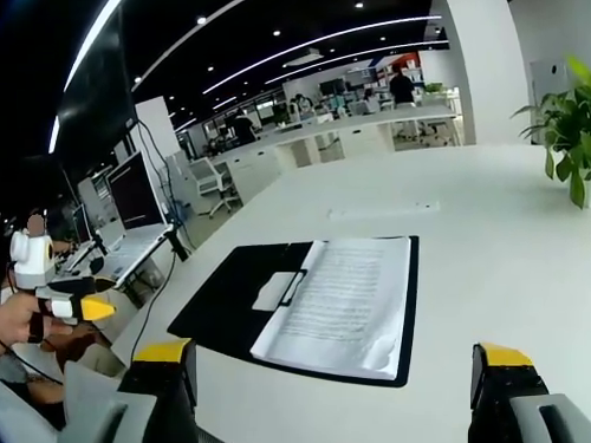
the pages near <343, 299> vs the surface at <294, 186> closest ... the pages near <343, 299>
farther from camera (the surface at <484, 235> vs the surface at <209, 217>) ... the surface at <209, 217>
less depth (the surface at <472, 67> vs the surface at <371, 230>) ... the surface at <371, 230>
camera-to-surface at <383, 434> distance ... 7.1 inches
